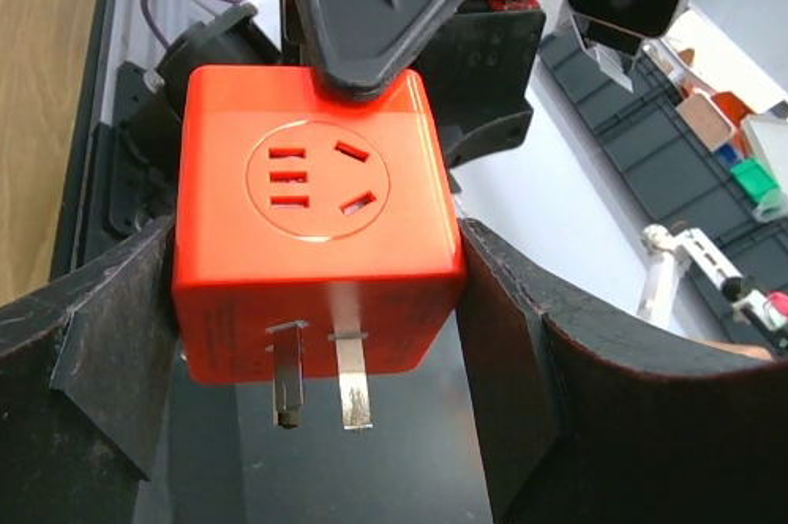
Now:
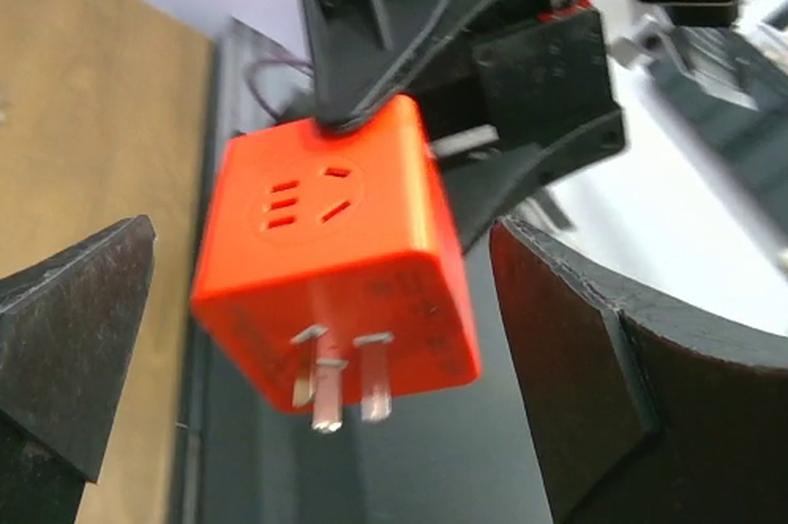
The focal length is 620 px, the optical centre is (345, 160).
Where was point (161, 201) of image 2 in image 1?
[36, 127]
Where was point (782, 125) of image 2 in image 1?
[649, 113]
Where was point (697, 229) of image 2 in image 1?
[567, 203]
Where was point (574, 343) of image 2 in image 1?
on the gripper
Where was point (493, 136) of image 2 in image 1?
hidden
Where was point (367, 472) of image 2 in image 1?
[244, 422]
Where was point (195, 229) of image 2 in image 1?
[72, 161]
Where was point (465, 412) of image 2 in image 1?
hidden
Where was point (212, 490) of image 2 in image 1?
hidden
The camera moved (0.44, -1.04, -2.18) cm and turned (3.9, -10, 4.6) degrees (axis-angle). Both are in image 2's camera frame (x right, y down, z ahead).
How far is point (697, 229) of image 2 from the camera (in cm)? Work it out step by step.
Same point in image 1: (567, 203)
Lens distortion: small
With the camera's turn undone = (567, 203) rotated by (-3.9, 10, -4.6) degrees = (705, 227)
Parallax in x = 705 − 697 = 8 px, too small to triangulate
Estimated depth ≈ 168.9 cm
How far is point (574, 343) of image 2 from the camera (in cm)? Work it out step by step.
Same point in image 1: it moves with the camera, so can't triangulate
Estimated depth ≈ 9.8 cm
